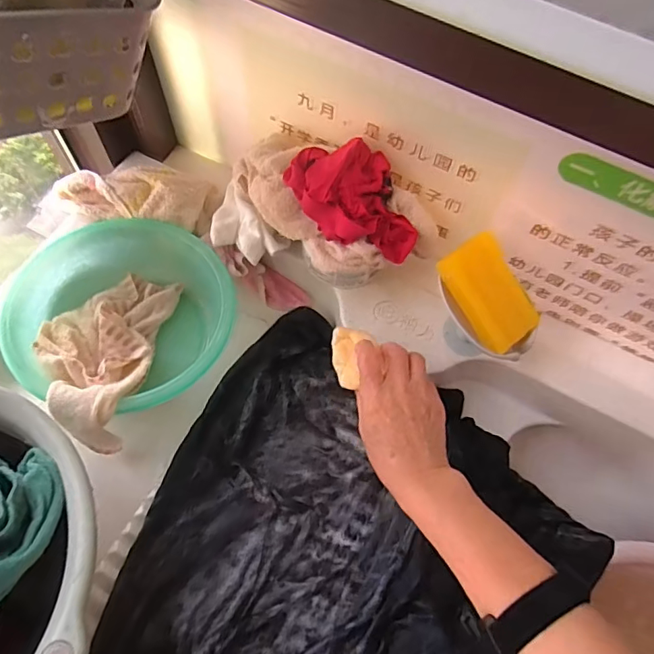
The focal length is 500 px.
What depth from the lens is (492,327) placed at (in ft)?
1.547

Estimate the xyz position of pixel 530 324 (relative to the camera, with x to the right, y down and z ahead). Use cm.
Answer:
(19.7, -0.2, 48.4)

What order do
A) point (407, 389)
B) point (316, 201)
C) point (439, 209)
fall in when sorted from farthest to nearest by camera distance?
point (439, 209) → point (316, 201) → point (407, 389)

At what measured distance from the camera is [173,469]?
1.636 ft

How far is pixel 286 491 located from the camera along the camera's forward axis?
0.501 m

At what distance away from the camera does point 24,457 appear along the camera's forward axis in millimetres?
401

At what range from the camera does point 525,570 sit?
1.085 feet

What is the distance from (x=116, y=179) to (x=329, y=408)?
0.348m

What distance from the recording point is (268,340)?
1.904 feet

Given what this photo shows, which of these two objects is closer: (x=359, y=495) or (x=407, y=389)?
(x=407, y=389)

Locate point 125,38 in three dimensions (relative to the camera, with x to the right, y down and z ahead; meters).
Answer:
(-0.159, -0.226, 0.393)

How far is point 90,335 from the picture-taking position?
1.721 feet

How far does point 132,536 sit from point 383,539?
0.239m

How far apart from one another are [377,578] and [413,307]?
277 millimetres

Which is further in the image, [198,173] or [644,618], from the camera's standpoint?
[198,173]

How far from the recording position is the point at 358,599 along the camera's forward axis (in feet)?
1.511

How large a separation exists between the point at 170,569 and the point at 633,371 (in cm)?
52.1

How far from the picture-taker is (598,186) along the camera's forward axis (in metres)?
0.404

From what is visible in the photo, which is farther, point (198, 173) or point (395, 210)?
point (198, 173)

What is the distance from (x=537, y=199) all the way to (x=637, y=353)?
0.765ft

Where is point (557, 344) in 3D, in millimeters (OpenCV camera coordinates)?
(257, 20, 558)

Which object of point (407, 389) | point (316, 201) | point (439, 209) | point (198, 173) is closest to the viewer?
point (407, 389)

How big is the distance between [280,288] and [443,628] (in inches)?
15.30
